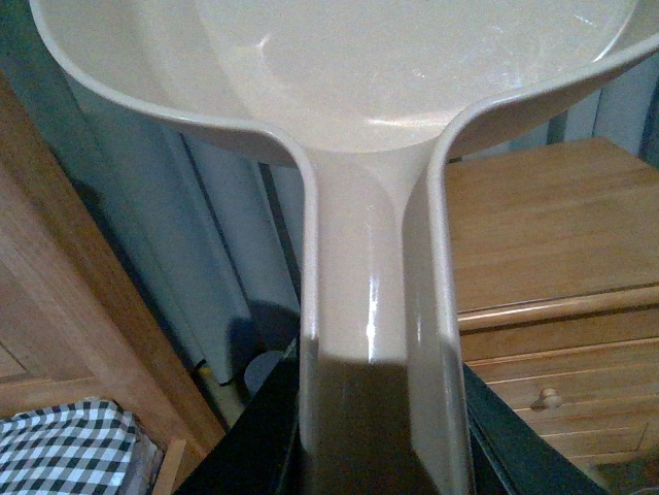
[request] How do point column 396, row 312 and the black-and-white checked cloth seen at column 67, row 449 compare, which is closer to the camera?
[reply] point column 396, row 312
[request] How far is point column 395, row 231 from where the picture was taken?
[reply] 98mm
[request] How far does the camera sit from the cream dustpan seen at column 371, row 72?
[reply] 165mm
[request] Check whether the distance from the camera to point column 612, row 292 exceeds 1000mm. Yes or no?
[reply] no
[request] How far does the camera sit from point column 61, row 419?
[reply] 499mm
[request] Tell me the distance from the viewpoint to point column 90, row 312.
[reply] 415mm
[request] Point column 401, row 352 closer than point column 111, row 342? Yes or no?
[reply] yes
